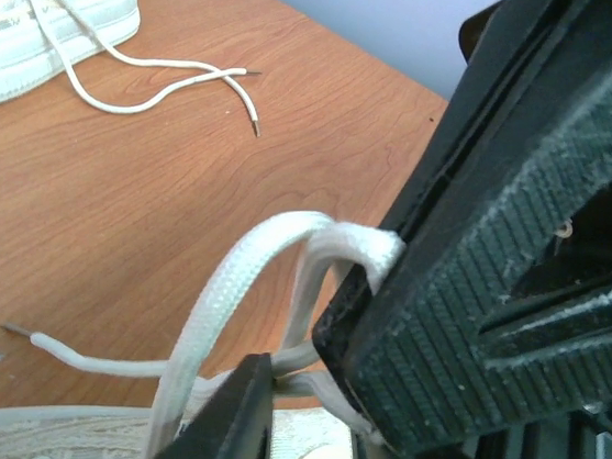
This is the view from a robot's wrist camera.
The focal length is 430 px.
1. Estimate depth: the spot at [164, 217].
about 0.274 m
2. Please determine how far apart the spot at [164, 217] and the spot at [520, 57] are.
about 0.244 m
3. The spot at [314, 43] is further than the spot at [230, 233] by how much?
about 0.236 m
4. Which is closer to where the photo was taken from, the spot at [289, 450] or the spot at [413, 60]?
the spot at [289, 450]
